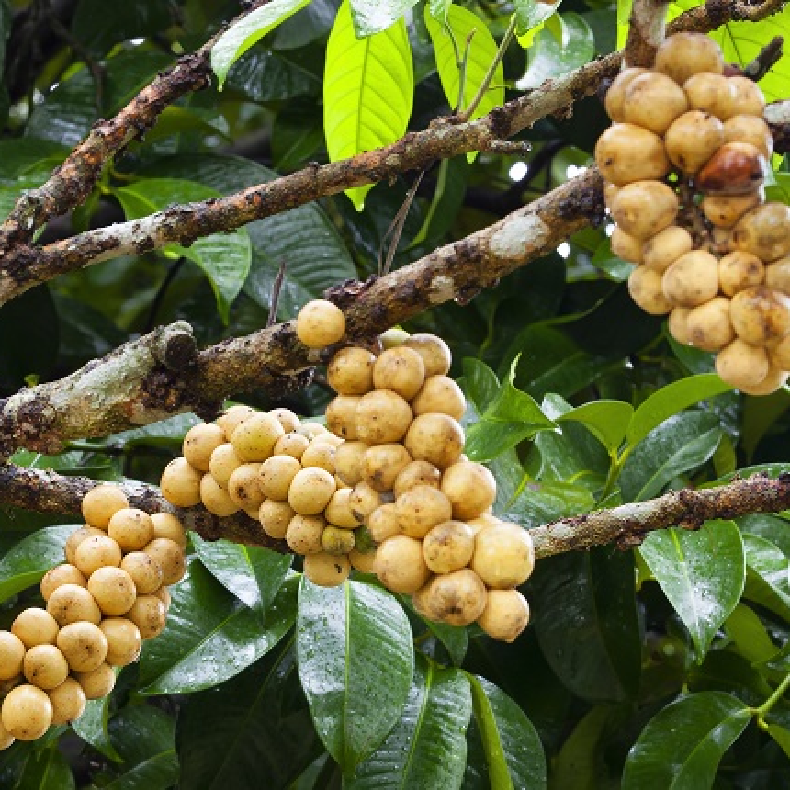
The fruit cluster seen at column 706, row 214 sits 1.15 metres from the camera.
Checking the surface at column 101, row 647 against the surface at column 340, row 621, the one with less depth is the surface at column 101, row 647.
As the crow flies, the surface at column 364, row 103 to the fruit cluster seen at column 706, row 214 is 0.46 metres.
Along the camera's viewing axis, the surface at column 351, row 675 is 1.61 metres out.
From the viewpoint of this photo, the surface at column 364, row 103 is 1.58 metres away.
